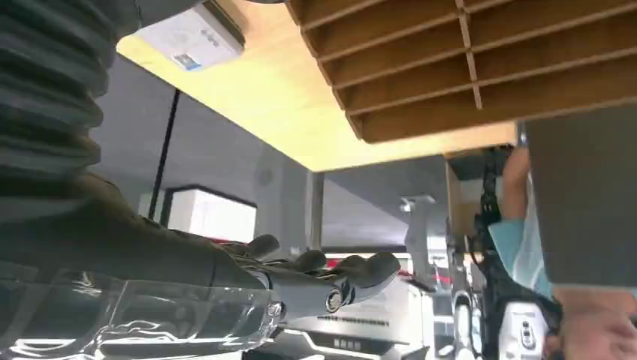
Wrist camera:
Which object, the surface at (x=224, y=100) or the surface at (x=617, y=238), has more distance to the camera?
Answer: the surface at (x=224, y=100)
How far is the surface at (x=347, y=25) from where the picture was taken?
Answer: 23.6 cm
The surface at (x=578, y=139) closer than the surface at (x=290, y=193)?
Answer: yes
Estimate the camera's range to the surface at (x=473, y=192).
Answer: 297.8 cm
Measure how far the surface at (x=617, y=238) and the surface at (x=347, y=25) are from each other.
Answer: 26.8 cm
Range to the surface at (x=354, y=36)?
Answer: 22.8 cm
